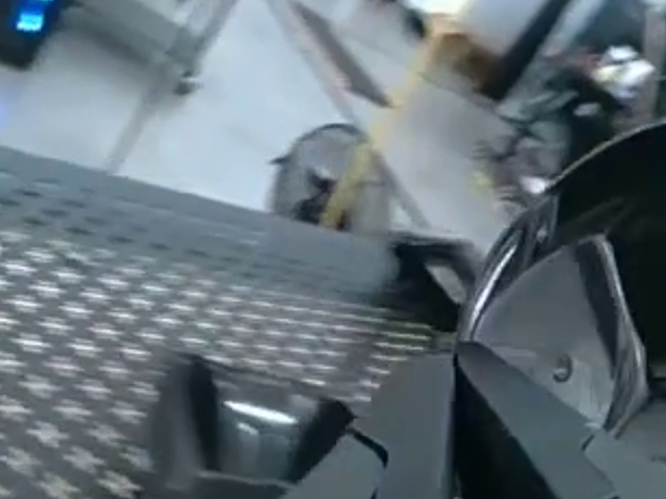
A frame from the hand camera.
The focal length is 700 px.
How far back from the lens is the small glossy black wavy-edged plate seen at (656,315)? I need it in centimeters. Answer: 13.4
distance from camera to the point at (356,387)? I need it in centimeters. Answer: 28.4
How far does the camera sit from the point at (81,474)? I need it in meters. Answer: 0.187
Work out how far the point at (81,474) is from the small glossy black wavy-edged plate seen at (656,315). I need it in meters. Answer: 0.146
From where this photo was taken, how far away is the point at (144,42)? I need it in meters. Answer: 3.107
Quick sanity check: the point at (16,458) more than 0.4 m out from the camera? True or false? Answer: false
